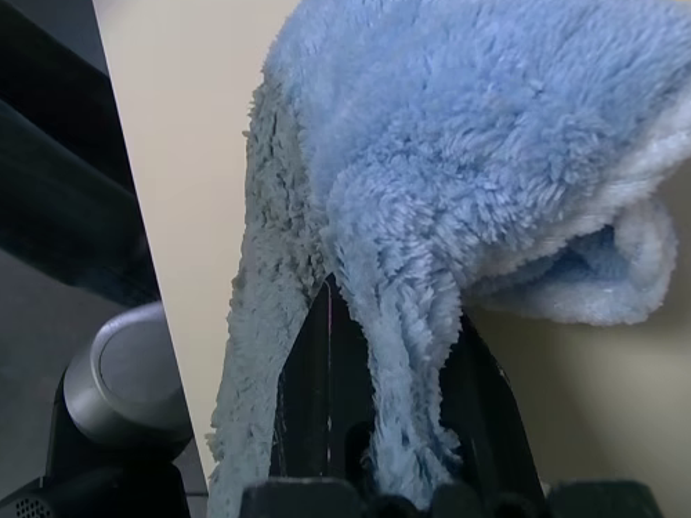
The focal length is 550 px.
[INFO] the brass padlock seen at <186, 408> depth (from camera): Not visible.
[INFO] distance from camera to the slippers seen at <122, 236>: Not in the image.
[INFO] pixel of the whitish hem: <683, 136>
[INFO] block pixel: Can't see any block.
